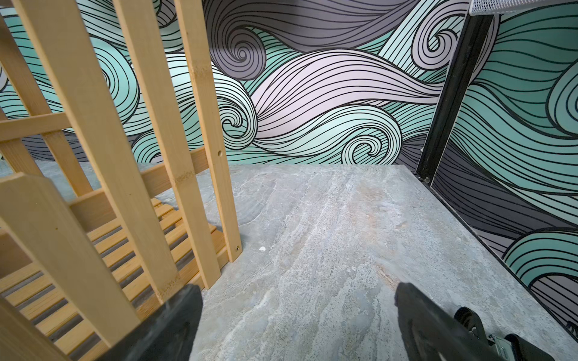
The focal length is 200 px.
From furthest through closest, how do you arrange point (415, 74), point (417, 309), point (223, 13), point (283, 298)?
point (415, 74) > point (223, 13) > point (283, 298) > point (417, 309)

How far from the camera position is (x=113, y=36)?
0.400 meters

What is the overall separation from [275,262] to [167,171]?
0.524 ft

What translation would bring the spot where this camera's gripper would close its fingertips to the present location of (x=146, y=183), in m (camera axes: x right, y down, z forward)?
(-0.107, -0.047, 0.052)

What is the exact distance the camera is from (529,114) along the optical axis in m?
0.293

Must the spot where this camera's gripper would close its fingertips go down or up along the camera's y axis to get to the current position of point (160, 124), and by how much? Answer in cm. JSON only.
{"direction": "up", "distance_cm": 8.6}

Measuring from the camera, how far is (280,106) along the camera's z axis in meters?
0.456

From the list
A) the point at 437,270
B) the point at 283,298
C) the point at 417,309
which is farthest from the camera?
the point at 437,270

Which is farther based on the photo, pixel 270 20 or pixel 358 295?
pixel 270 20

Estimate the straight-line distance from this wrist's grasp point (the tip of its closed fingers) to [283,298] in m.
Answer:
0.139

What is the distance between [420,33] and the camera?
0.386 m

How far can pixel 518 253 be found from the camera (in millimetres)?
303

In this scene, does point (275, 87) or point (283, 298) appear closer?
point (283, 298)

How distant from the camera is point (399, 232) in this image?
0.296m

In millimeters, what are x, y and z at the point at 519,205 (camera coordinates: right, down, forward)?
(344, 38, 305)

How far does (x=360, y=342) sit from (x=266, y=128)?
0.405 m

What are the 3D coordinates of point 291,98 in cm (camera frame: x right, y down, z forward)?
(-0.1, -16.6, 44.7)

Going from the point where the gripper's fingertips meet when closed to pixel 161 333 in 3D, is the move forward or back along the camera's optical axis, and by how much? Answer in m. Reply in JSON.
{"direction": "back", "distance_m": 0.020}

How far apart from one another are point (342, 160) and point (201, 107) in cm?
38.8

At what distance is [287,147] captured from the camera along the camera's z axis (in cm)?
49.7

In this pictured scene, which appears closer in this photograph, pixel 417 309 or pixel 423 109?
pixel 417 309

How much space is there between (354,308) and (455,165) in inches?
14.53

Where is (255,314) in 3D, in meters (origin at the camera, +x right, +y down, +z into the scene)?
(-0.037, 0.127, 0.203)

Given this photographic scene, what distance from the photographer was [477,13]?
296 mm

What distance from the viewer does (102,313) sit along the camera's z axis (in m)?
0.133

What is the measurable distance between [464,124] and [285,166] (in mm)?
367

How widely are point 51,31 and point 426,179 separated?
1.885 ft
